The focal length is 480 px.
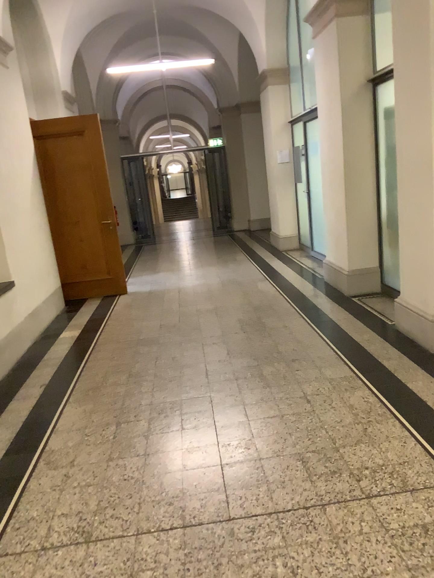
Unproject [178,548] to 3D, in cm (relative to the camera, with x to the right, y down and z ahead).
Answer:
(-16, 105, 193)

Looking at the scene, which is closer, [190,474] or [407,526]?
[407,526]

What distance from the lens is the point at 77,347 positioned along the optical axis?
14.7ft

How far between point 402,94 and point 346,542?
9.84 ft

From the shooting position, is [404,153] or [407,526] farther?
[404,153]

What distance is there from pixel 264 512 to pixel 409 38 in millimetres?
3159

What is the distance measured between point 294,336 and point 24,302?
2602 mm

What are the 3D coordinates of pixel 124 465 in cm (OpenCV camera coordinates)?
(-49, 94, 254)

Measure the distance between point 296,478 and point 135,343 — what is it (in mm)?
2486

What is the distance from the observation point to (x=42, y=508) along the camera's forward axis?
228 centimetres

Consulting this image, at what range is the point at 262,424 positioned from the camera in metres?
2.79

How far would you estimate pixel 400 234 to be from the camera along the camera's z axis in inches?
150

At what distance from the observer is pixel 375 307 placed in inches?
181

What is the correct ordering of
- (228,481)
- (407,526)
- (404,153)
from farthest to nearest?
1. (404,153)
2. (228,481)
3. (407,526)

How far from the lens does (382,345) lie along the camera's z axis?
376cm

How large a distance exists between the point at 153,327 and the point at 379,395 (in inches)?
99.7

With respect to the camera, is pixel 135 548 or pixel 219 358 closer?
pixel 135 548

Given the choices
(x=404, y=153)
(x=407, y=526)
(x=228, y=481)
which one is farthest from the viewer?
(x=404, y=153)

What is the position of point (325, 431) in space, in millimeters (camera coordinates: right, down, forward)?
(591, 791, 2641)

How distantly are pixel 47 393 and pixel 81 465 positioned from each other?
3.70ft

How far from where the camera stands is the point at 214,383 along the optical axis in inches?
134

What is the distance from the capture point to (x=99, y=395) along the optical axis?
342 cm

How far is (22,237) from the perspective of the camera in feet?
15.8
